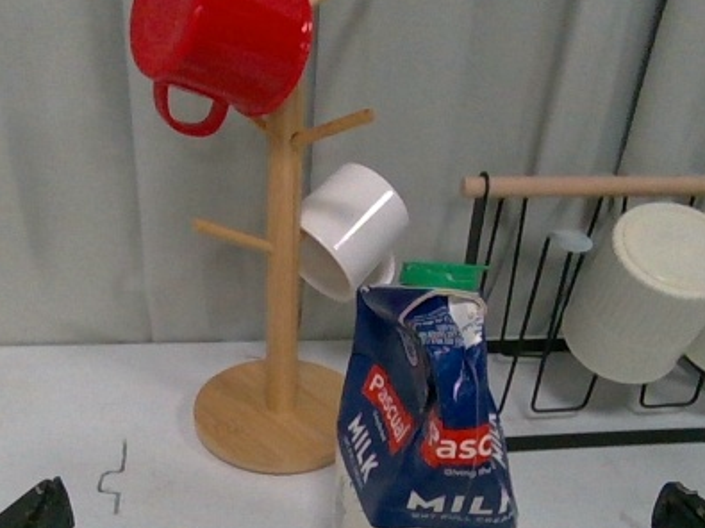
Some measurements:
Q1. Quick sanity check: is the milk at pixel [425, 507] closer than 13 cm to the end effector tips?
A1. No

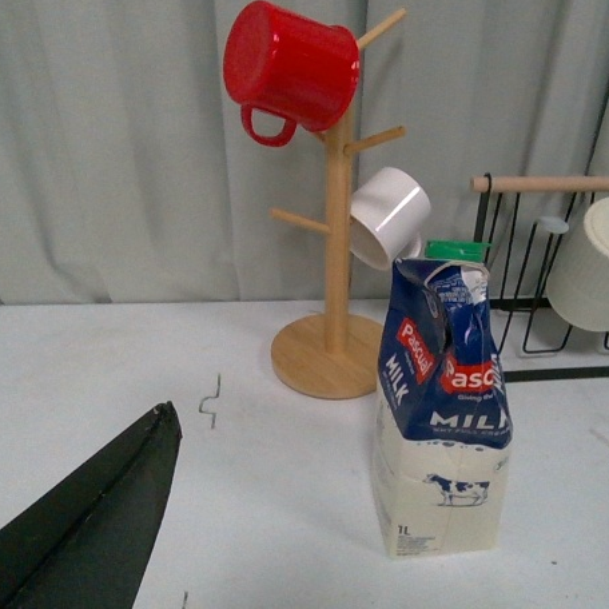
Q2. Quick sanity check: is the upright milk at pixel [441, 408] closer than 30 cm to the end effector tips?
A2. Yes

